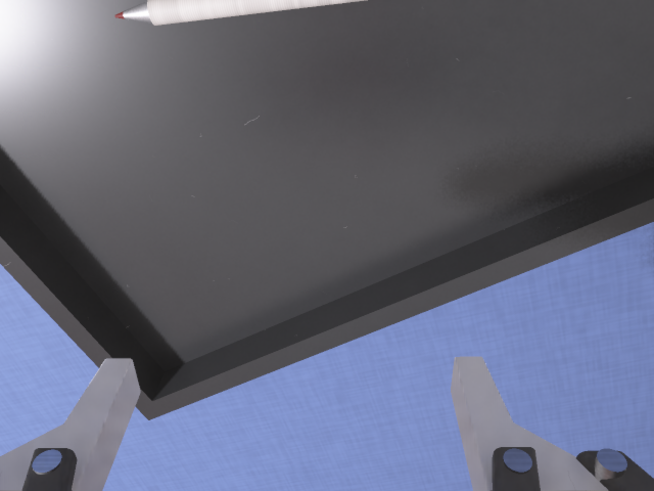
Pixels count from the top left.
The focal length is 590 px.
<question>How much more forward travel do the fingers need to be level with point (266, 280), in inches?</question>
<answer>3.5 inches</answer>
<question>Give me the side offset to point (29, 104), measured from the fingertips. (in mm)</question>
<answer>Left by 90 millimetres</answer>
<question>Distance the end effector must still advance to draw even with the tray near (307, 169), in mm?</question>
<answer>89 millimetres</answer>
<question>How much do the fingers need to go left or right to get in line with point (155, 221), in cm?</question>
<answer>Left by 5.5 centimetres</answer>
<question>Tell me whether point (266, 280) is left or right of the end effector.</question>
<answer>Left</answer>
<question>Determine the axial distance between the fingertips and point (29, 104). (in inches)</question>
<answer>3.7 inches</answer>
